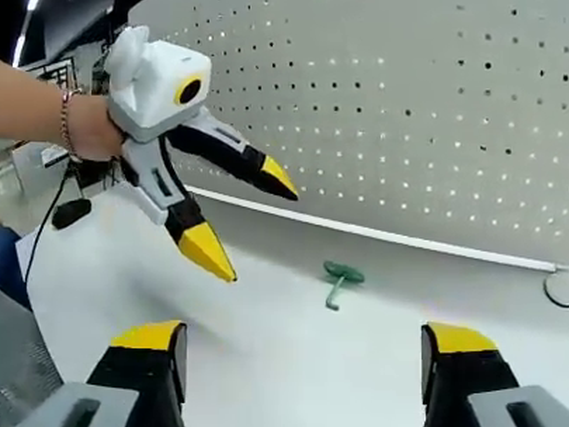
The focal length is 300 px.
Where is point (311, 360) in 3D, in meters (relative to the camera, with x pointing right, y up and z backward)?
(0.020, -0.120, -0.220)

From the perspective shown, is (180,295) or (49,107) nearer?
(49,107)

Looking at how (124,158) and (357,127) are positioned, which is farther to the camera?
(357,127)

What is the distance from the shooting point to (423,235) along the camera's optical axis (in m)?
0.313

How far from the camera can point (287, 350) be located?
232 mm

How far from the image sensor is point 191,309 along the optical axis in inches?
11.17

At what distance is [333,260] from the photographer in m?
0.327

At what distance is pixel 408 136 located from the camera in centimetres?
27.0

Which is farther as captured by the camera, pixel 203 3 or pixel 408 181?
pixel 203 3

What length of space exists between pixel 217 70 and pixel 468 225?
370mm

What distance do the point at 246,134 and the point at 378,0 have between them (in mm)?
243

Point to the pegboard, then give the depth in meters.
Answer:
[451,96], 0.223 meters

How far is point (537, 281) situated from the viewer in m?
0.226

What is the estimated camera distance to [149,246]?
394mm

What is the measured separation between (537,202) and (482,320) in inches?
5.04

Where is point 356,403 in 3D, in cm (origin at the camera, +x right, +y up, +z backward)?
(4.9, -13.9, -17.9)

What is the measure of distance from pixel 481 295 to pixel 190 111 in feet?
1.047

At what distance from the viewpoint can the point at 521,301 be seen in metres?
0.214
